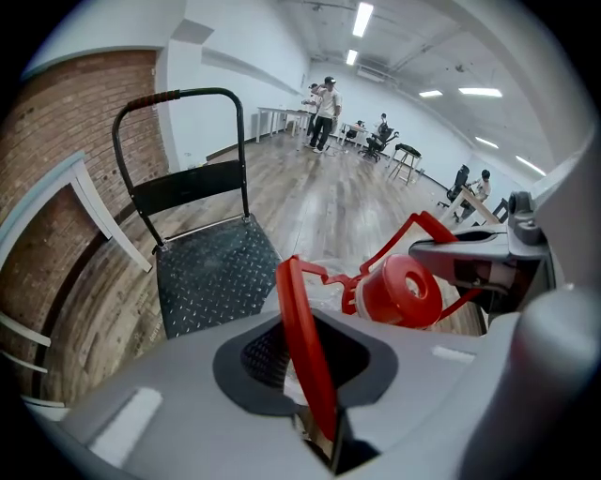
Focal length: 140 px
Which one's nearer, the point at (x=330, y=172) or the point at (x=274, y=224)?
point at (x=274, y=224)

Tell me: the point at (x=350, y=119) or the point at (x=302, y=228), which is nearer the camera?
point at (x=302, y=228)

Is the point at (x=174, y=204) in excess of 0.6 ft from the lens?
Yes.

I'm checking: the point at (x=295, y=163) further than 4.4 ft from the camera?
Yes.

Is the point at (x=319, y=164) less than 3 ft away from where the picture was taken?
No.

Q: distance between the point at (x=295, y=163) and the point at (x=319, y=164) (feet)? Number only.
1.5

